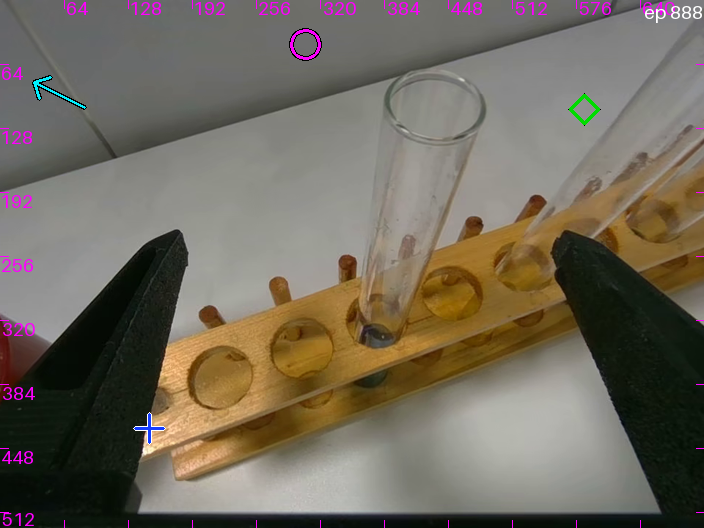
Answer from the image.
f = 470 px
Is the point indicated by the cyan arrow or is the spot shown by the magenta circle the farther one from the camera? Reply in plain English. Of the point indicated by the cyan arrow and the spot shown by the magenta circle, the one with the larger depth is the spot shown by the magenta circle.
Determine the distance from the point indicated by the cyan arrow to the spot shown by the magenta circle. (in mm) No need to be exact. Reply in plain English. A straight line from the point indicated by the cyan arrow to the spot shown by the magenta circle would be 164 millimetres long.
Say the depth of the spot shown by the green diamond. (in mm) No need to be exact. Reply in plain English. In this image, the depth of the spot shown by the green diamond is roughly 332 millimetres.
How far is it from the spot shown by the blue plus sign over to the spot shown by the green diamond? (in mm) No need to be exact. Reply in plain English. The estimated distance from the spot shown by the green diamond to the spot shown by the blue plus sign is 331 millimetres.
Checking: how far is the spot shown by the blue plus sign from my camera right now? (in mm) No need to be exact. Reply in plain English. The camera sees the spot shown by the blue plus sign at a depth of 153 millimetres.
